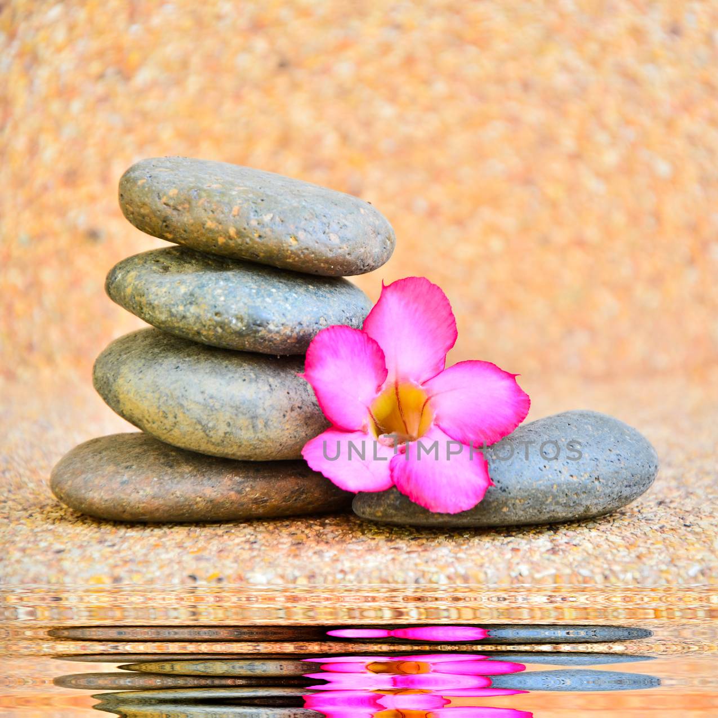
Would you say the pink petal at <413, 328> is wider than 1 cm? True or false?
true
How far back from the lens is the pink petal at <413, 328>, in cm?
46.6 cm
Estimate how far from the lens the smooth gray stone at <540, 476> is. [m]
0.461 m
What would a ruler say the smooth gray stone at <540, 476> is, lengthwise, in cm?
8.6 cm
